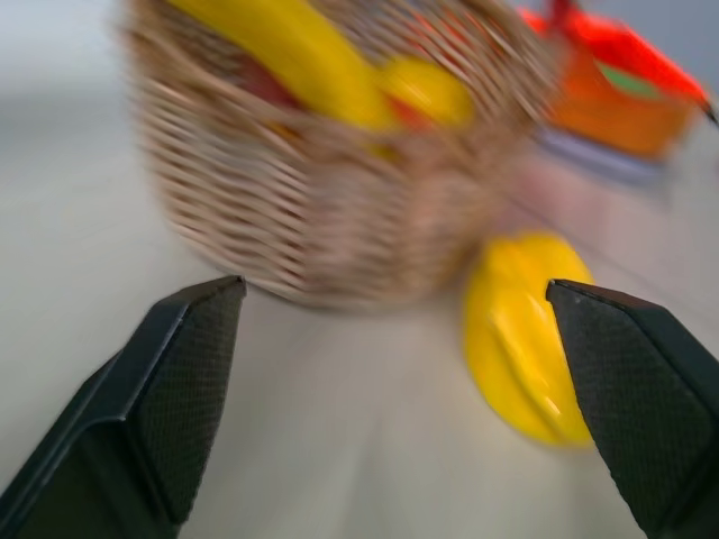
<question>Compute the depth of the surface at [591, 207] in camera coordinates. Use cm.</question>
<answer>About 33.0 cm from the camera.</answer>
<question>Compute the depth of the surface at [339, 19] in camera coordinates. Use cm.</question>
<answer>About 28.9 cm from the camera.</answer>
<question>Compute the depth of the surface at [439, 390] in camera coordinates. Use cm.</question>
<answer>About 19.8 cm from the camera.</answer>
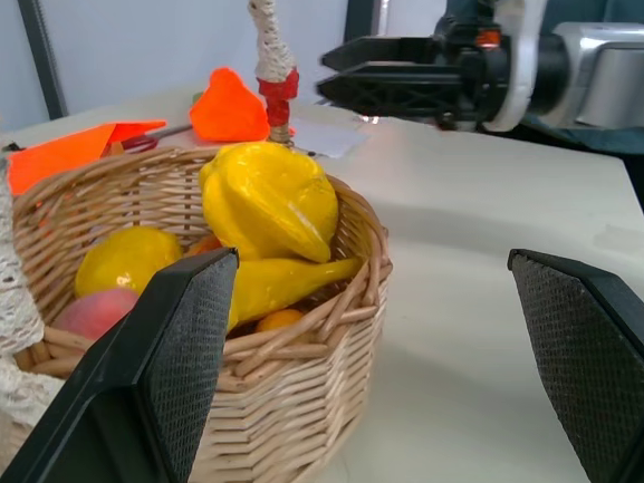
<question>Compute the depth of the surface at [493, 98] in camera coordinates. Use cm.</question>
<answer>About 24.5 cm from the camera.</answer>
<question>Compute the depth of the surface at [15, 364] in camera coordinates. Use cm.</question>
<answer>About 14.2 cm from the camera.</answer>
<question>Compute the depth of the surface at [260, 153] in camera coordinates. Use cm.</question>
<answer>About 26.0 cm from the camera.</answer>
